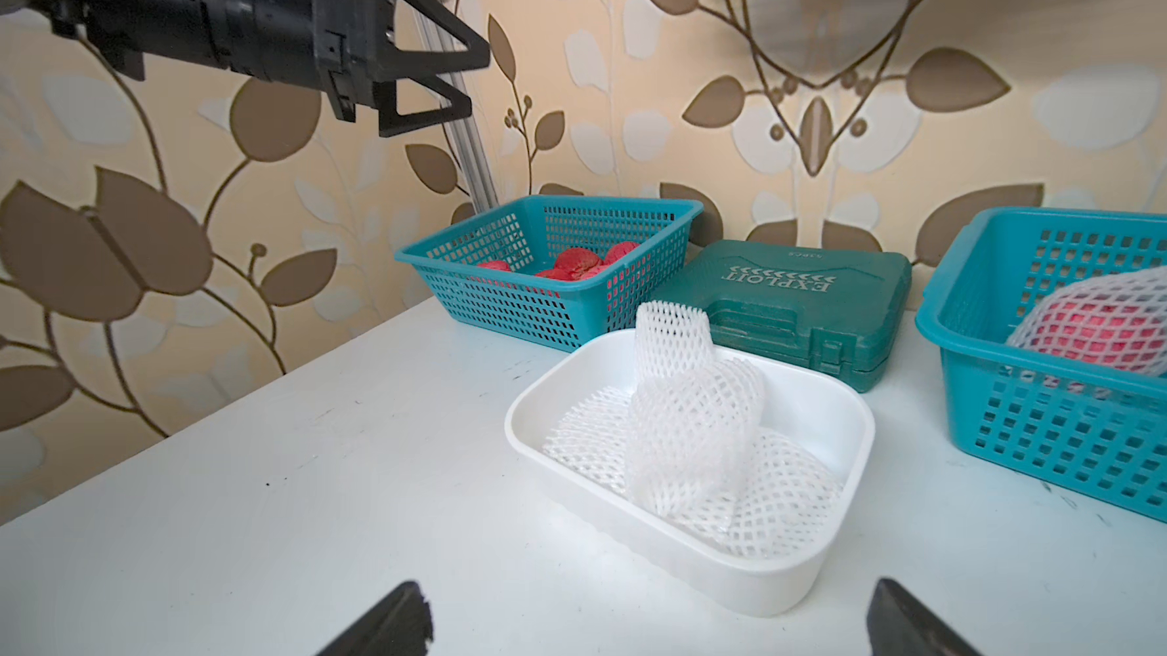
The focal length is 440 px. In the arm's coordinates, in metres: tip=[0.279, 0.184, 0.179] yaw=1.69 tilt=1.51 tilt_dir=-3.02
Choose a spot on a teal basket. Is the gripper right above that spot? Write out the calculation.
Teal basket: at (1152, 445)
Spot straight below the gripper: below the image
Gap right in the image: about 0.263 m
Gap up in the image: about 0.129 m
Image right, in the arm's axes = (cos(yaw), sin(yaw)) = (cos(1.69), sin(1.69)) = (-0.119, 0.993)
Image up, in the arm's axes = (-sin(yaw), cos(yaw)) = (-0.993, -0.119)
Move = gap right * image right + gap up * image up = 0.263 * (-0.119, 0.993) + 0.129 * (-0.993, -0.119) = (-0.159, 0.246) m
New position = tip + move = (0.279, 0.184) + (-0.159, 0.246) = (0.120, 0.430) m
Length of the move = sqrt((-0.159)^2 + 0.246^2) = 0.293 m
Lined up (within 0.02 m)? 0.293 >= 0.02, so no
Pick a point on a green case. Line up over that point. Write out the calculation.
Green case: at (798, 306)
Spot straight below the gripper: below the image
Gap right in the image: about 0.137 m
Gap up in the image: about 0.339 m
Image right, in the arm's axes = (cos(yaw), sin(yaw)) = (cos(1.69), sin(1.69)) = (-0.119, 0.993)
Image up, in the arm's axes = (-sin(yaw), cos(yaw)) = (-0.993, -0.119)
Move = gap right * image right + gap up * image up = 0.137 * (-0.119, 0.993) + 0.339 * (-0.993, -0.119) = (-0.353, 0.096) m
New position = tip + move = (0.279, 0.184) + (-0.353, 0.096) = (-0.074, 0.280) m
Length of the move = sqrt((-0.353)^2 + 0.096^2) = 0.366 m
Lined up already (within 0.02 m)? 0.366 >= 0.02, so no
